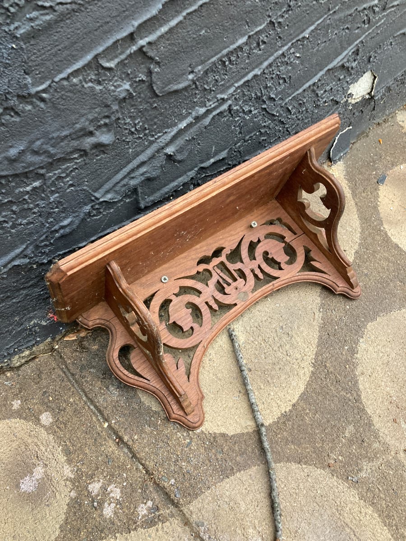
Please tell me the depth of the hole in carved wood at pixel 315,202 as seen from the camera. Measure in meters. 1.058 m
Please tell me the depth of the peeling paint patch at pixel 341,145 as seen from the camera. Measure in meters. 1.113 m
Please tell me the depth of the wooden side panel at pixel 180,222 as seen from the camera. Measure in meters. 0.832 m
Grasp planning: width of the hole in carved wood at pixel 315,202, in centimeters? 4.5 cm
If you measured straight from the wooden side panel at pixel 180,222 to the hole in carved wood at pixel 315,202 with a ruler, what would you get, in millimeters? 306 mm
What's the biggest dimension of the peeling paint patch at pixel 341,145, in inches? 2.6 in
